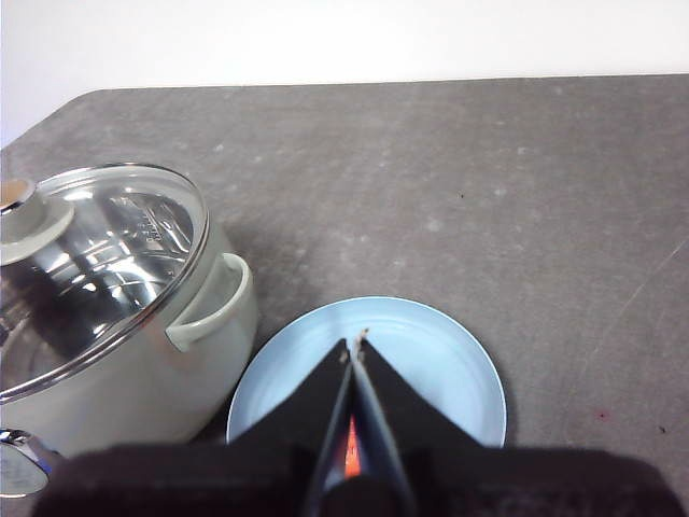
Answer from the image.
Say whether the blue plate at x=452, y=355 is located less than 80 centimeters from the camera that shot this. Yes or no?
Yes.
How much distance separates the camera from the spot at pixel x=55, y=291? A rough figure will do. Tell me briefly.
It's 44 centimeters away.
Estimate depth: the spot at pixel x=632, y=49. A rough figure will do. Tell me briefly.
Maybe 65 centimeters.
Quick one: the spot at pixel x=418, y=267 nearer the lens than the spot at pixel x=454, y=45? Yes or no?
Yes.
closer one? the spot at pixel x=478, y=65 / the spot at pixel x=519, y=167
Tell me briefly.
Pretty sure it's the spot at pixel x=519, y=167.
